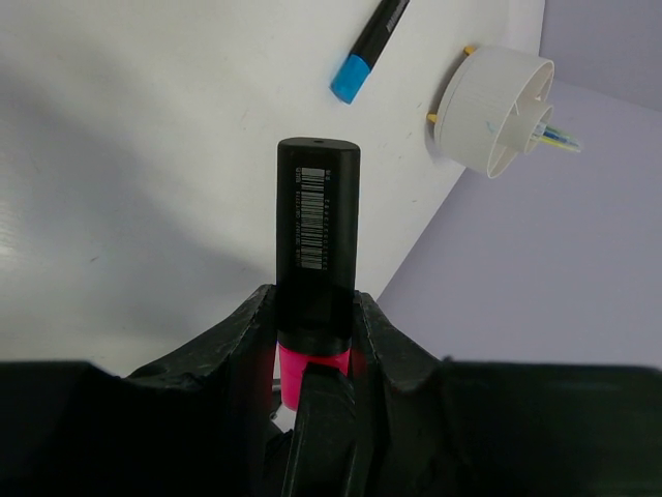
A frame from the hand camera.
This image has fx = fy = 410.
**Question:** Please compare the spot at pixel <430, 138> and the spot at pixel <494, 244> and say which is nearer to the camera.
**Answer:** the spot at pixel <430, 138>

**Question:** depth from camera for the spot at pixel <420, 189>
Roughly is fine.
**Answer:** The spot at pixel <420, 189> sits about 0.62 metres away.

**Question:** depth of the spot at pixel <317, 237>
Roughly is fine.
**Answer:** Close to 0.12 metres.

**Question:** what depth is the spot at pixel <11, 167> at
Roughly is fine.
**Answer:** I'd estimate 0.20 metres.

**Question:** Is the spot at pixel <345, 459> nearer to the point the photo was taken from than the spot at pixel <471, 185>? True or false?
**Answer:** true

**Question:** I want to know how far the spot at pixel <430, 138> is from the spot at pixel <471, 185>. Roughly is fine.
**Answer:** 0.26 metres

